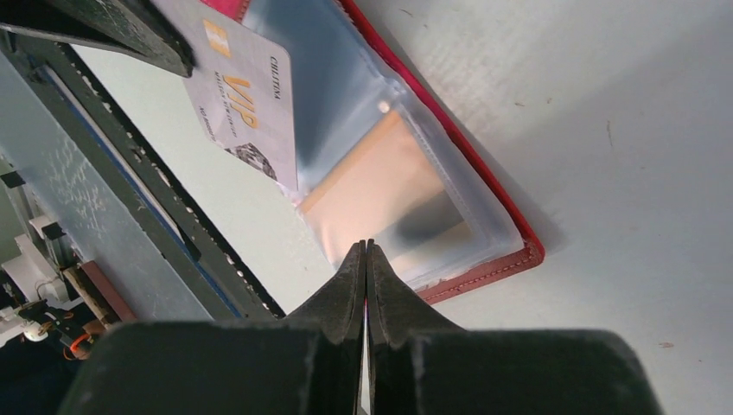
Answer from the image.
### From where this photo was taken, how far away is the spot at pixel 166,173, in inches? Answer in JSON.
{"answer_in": 11.9}

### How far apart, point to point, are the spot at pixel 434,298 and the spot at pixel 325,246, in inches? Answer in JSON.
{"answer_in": 2.3}

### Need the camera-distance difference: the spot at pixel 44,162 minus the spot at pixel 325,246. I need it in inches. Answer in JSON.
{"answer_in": 13.2}

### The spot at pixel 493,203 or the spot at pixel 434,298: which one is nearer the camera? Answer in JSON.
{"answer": "spot at pixel 493,203"}

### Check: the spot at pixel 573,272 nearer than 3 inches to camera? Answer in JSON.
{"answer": false}

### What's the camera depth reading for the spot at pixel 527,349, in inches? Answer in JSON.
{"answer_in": 1.2}

